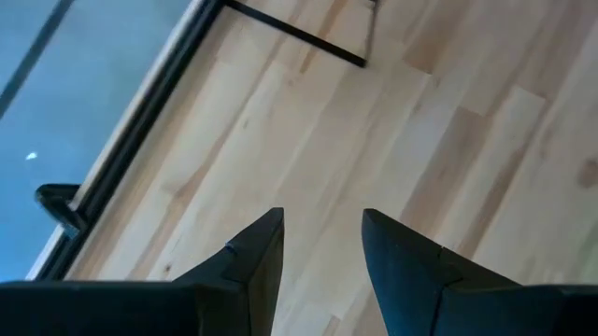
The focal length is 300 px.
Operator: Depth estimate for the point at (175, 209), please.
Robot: around 37.2cm
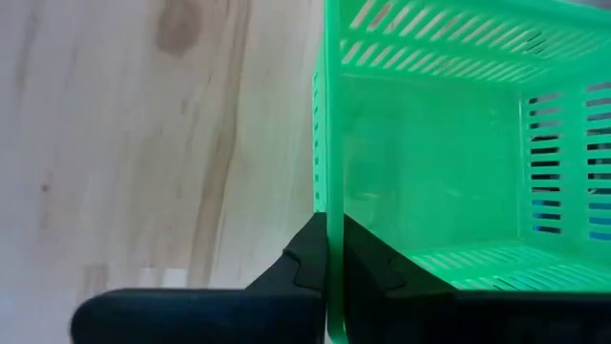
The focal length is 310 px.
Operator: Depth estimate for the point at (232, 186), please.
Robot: around 14.8cm
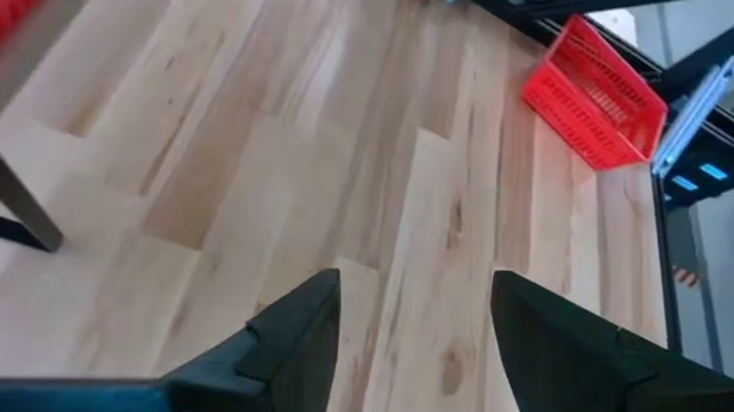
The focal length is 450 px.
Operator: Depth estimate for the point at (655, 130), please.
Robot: around 48.3cm
